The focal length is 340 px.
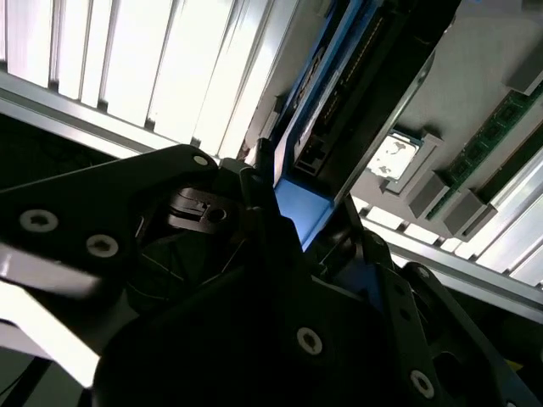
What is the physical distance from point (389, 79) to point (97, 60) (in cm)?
23.7

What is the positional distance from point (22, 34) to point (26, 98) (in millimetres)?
50

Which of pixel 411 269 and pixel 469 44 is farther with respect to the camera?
pixel 469 44

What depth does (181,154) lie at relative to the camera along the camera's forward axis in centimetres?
10.7

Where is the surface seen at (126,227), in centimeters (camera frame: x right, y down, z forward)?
(-3.1, 0.6, 7.2)

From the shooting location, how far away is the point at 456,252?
1.042 ft

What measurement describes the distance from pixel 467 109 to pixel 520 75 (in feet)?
0.117

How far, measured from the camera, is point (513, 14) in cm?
21.4

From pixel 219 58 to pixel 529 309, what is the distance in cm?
39.2

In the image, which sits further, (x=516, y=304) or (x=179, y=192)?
(x=516, y=304)

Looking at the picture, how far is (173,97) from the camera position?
26.3 cm

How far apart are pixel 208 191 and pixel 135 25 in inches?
7.69

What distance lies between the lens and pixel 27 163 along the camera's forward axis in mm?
1238

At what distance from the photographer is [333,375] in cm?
6.4

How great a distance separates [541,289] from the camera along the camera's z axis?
335 mm

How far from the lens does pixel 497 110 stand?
0.240 metres

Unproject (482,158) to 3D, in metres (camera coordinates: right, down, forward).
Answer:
(0.150, -0.030, 0.236)

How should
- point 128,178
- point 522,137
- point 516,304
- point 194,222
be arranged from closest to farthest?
point 128,178, point 194,222, point 522,137, point 516,304

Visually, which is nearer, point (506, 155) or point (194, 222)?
point (194, 222)

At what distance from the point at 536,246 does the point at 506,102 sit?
15.6 centimetres

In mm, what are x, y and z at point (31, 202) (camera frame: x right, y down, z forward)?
(-48, 0, 67)

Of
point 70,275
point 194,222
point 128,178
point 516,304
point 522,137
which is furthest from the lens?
point 516,304

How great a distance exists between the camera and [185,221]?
0.346 feet
